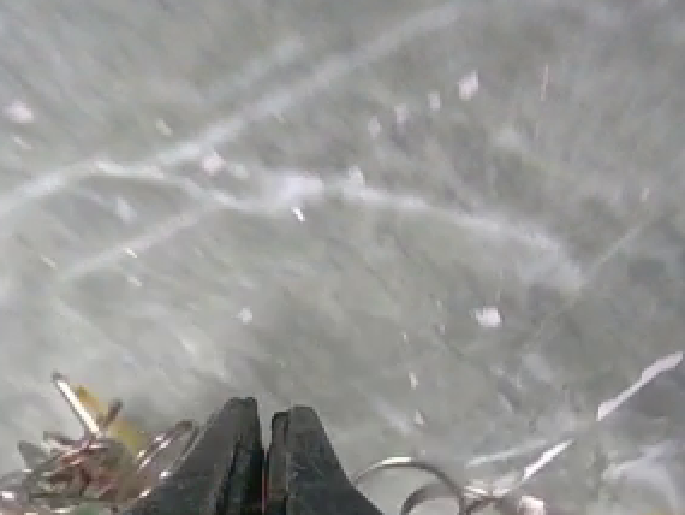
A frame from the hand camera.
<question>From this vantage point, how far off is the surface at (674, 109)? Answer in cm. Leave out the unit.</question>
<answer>28.3</answer>
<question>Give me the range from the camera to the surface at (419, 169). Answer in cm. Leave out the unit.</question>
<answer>29.2</answer>
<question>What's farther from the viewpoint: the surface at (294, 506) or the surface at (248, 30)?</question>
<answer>surface at (248, 30)</answer>
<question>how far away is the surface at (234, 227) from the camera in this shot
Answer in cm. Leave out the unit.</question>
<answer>29.9</answer>
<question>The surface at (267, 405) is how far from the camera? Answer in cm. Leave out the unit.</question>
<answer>29.6</answer>
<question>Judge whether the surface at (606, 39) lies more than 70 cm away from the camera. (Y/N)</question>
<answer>N</answer>
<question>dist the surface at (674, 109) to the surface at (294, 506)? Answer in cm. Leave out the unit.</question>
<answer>22.1</answer>
